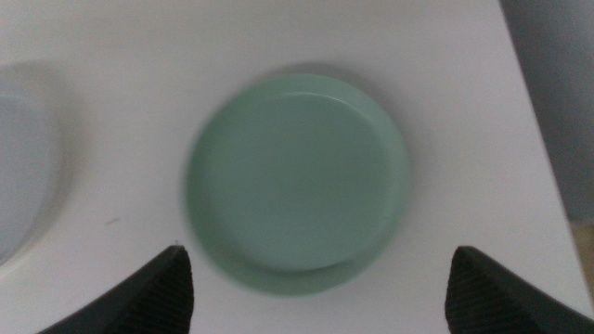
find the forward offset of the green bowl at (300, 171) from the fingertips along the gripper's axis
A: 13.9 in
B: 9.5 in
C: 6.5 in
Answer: B
